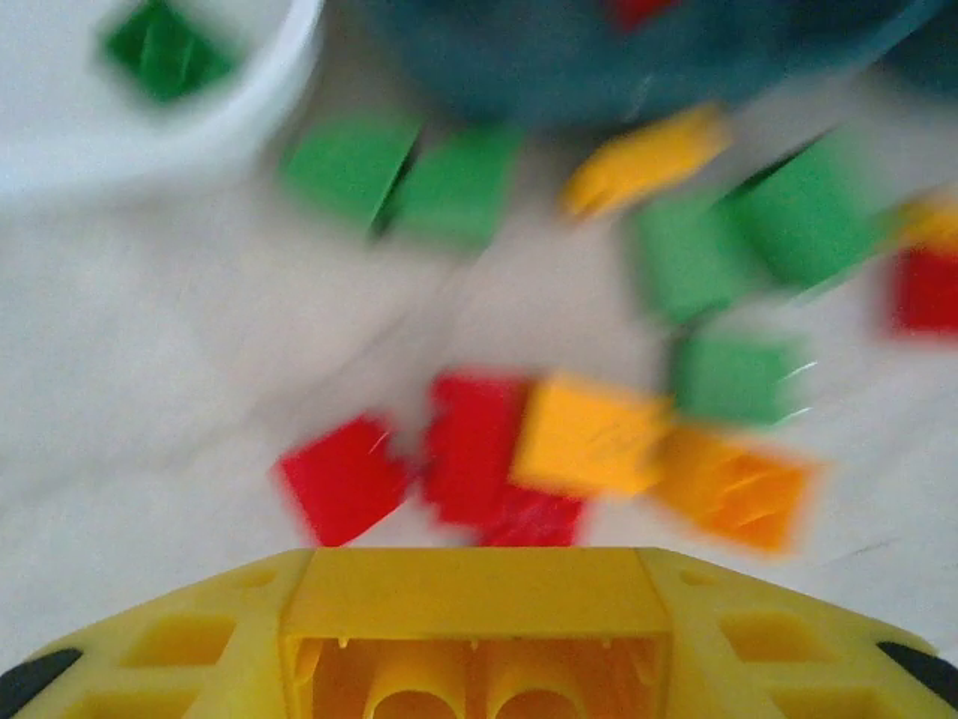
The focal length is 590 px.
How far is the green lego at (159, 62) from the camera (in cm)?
17.5
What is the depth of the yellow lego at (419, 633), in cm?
6.6
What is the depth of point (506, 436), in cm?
17.5
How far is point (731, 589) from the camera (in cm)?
7.5
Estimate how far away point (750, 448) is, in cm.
17.4
